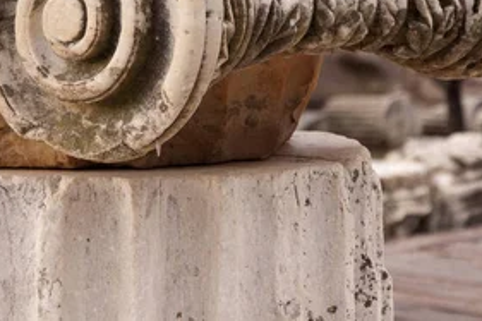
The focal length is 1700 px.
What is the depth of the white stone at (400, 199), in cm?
550.8
